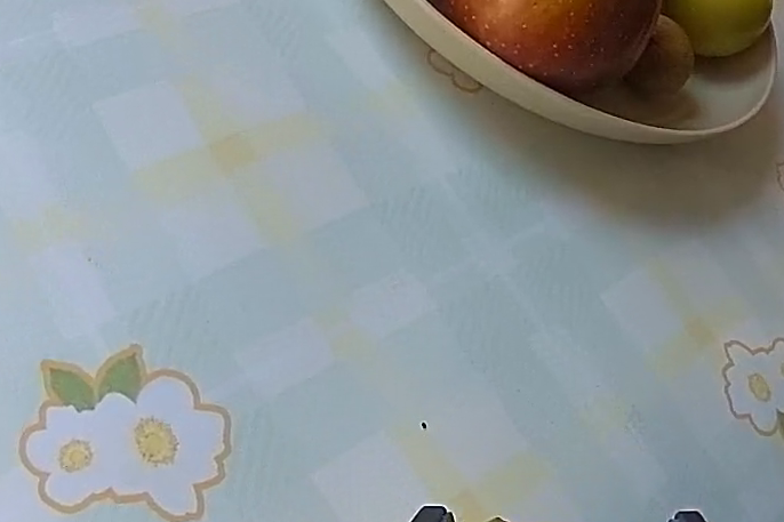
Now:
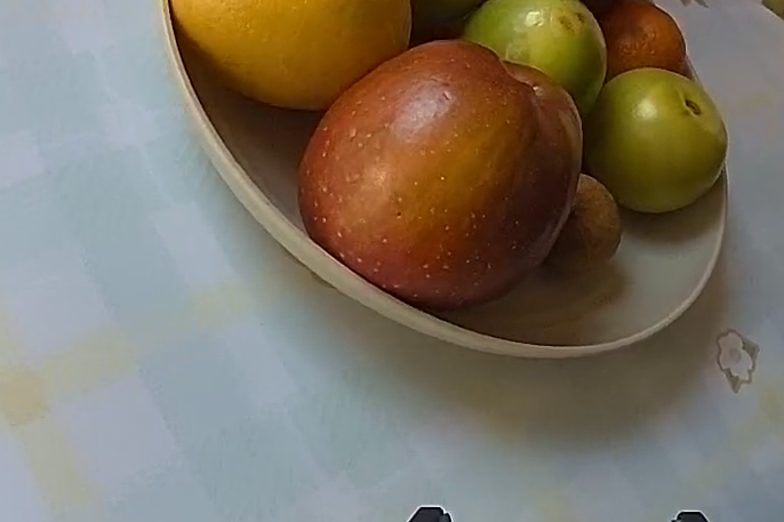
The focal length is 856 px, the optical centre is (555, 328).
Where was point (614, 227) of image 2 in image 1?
[687, 55]
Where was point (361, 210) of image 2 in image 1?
[505, 4]
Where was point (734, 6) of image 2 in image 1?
out of view
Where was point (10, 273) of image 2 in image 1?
[217, 64]
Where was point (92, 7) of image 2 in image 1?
out of view
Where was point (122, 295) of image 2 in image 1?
[308, 84]
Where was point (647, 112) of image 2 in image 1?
out of view
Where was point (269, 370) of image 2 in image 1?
[427, 145]
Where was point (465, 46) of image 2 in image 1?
out of view
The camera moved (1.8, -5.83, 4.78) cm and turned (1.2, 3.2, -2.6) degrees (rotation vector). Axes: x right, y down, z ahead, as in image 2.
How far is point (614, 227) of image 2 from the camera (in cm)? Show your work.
Match in image 1: (687, 55)
Lens distortion: too large to triangulate
Depth ≈ 24.0 cm
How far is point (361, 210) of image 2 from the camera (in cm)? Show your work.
Match in image 1: (505, 4)
Lens distortion: too large to triangulate
Depth ≈ 16.9 cm
